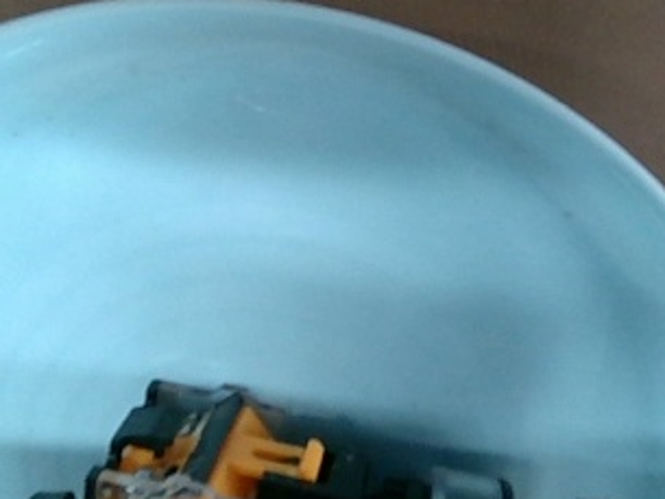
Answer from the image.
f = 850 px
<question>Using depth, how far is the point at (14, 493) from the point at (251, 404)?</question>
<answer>5.3 cm</answer>
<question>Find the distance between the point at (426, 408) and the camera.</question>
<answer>15.2 cm</answer>
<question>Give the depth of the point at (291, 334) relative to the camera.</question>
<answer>14.9 cm</answer>
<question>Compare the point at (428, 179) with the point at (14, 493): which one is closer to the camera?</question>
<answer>the point at (428, 179)</answer>
